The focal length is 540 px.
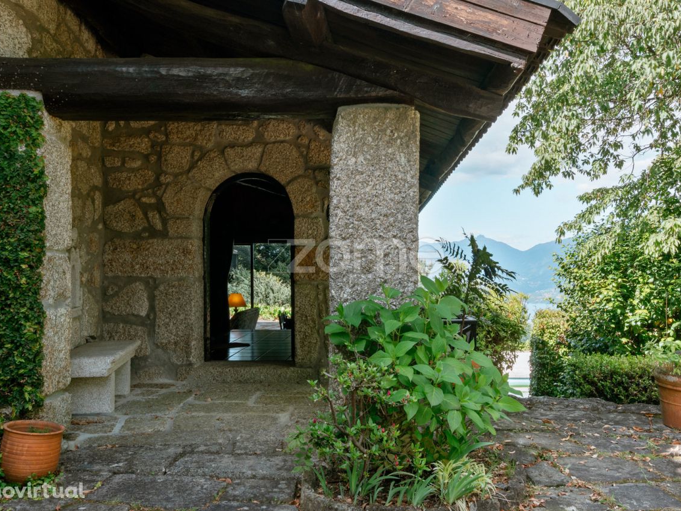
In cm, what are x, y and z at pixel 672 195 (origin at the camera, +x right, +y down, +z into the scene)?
(446, -81, 714)

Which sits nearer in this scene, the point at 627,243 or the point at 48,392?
the point at 48,392

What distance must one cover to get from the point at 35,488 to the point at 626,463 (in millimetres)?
3279

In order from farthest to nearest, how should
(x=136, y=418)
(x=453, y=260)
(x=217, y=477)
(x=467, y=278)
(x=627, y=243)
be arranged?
1. (x=627, y=243)
2. (x=453, y=260)
3. (x=467, y=278)
4. (x=136, y=418)
5. (x=217, y=477)

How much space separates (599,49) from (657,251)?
2545 millimetres

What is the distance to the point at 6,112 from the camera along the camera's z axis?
10.3ft

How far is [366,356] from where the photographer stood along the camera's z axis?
2.82m

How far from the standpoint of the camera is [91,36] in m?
4.62

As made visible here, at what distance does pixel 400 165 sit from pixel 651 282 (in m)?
5.43

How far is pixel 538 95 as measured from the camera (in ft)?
26.6

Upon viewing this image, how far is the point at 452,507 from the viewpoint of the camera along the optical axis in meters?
2.32

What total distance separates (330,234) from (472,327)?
6.70ft

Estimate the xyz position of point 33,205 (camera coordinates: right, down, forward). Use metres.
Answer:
(-1.77, -0.29, 3.19)

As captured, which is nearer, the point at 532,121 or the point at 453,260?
the point at 453,260

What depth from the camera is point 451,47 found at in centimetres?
256

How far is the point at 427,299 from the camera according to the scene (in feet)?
8.60

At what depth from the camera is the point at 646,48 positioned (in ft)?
21.3

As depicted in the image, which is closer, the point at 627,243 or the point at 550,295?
the point at 627,243

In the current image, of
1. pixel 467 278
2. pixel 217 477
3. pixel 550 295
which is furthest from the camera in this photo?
pixel 550 295

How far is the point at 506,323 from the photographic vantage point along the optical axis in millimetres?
6923

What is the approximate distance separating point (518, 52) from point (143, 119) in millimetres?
2286

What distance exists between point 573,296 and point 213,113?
7.04m

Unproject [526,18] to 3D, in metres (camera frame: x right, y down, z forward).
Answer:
(0.87, -1.11, 2.52)
